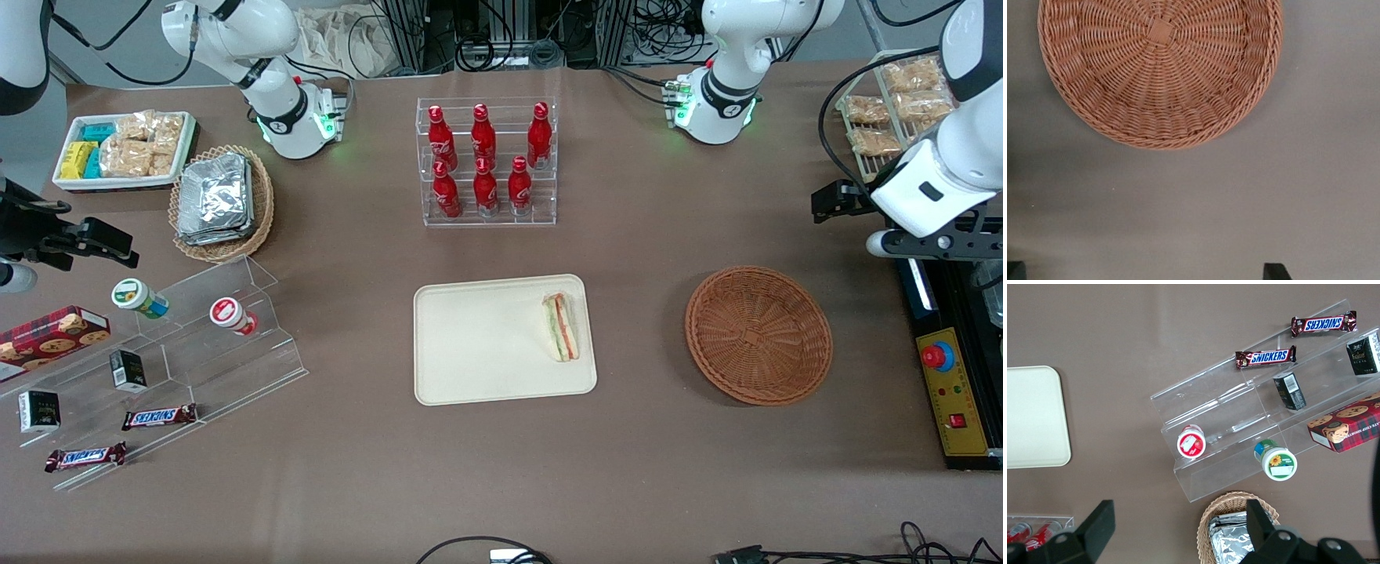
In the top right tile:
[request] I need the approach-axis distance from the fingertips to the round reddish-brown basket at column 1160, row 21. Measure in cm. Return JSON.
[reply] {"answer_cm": 37.7}
